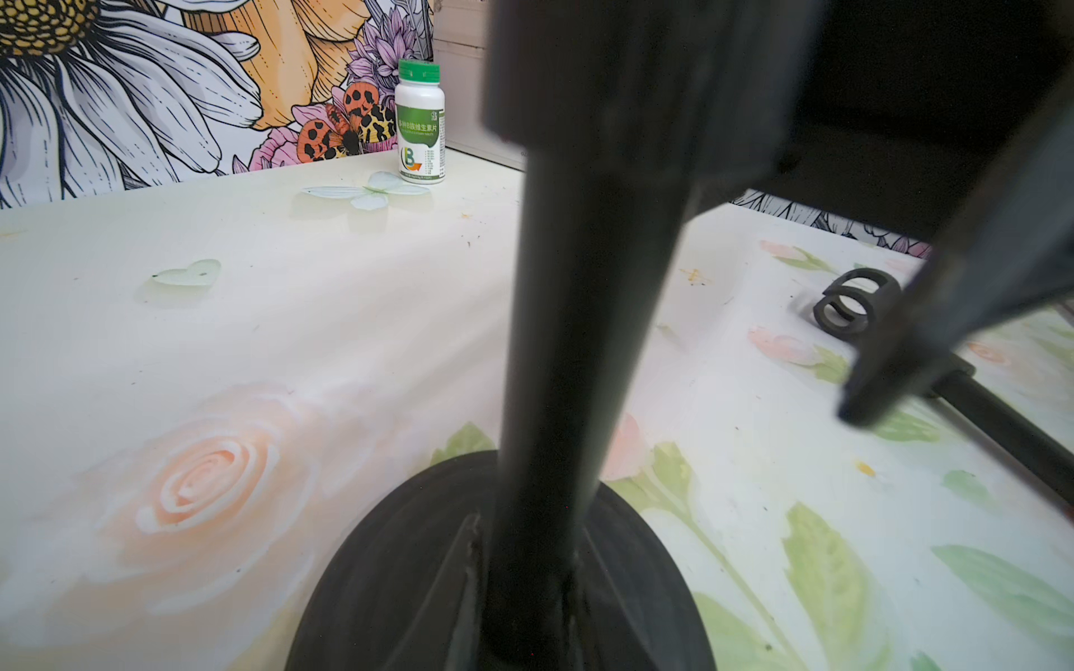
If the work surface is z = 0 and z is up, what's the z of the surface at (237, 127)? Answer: Approximately 0.031m
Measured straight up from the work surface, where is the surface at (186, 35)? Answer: Approximately 0.106m
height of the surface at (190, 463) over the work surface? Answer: Approximately 0.000m
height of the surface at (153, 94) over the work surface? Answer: Approximately 0.063m
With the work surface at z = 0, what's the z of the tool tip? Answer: Approximately 0.040m
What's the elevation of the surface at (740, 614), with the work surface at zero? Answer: Approximately 0.000m
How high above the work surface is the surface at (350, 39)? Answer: Approximately 0.113m
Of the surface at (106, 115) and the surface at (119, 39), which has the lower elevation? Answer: The surface at (106, 115)
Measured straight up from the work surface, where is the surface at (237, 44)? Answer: Approximately 0.102m
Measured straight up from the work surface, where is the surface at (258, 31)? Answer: Approximately 0.113m
